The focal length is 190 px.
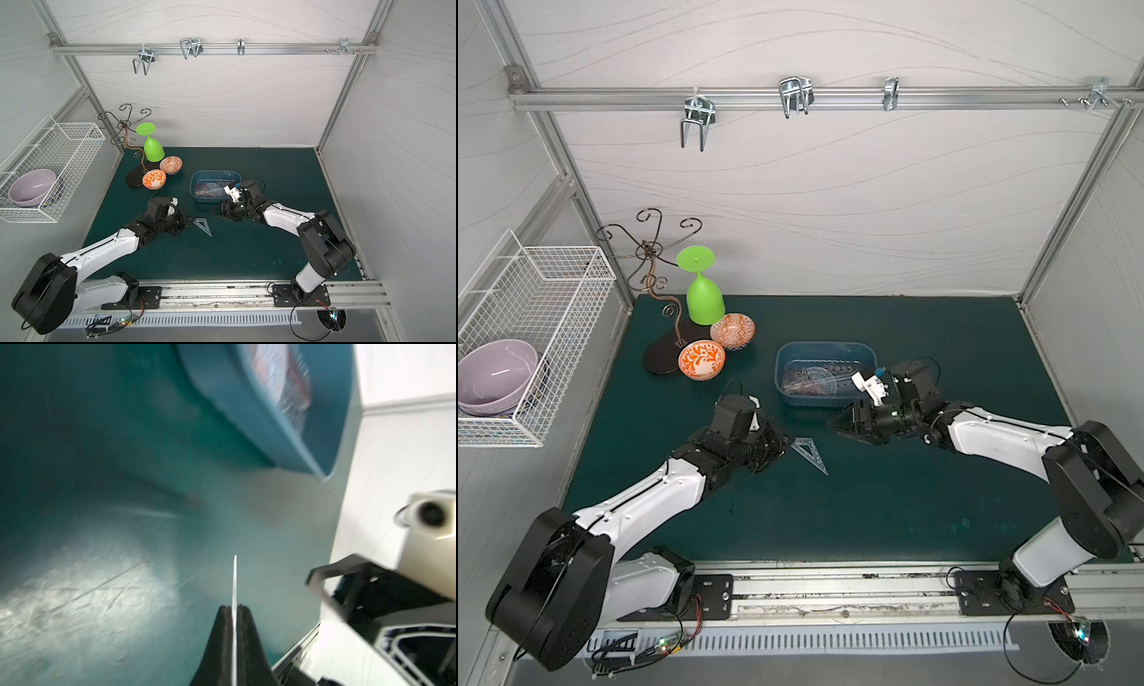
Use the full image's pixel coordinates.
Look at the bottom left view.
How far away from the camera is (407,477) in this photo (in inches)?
22.67

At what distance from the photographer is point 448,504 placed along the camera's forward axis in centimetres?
13.2

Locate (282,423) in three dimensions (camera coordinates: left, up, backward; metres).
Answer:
(-0.037, 0.059, -0.128)

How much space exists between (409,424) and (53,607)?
0.88 meters

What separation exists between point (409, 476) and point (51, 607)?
2.715 feet

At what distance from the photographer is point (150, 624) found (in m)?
0.16

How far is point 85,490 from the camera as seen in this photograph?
112mm

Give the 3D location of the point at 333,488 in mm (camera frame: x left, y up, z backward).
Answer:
(-281, 65, -496)

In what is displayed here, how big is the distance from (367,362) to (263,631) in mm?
676

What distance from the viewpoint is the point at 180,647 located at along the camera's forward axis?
7.38 inches

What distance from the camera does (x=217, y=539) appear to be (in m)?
0.20

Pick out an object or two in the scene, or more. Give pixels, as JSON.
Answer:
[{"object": "ruler", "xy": [234, 580]}]

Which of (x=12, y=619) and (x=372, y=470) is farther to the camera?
(x=372, y=470)

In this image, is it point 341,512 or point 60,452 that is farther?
point 341,512

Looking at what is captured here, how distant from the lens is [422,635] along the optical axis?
13.2 centimetres

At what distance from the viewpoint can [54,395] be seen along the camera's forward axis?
0.10 meters

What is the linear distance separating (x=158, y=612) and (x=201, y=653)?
0.288ft

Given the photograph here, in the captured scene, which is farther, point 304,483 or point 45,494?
point 304,483
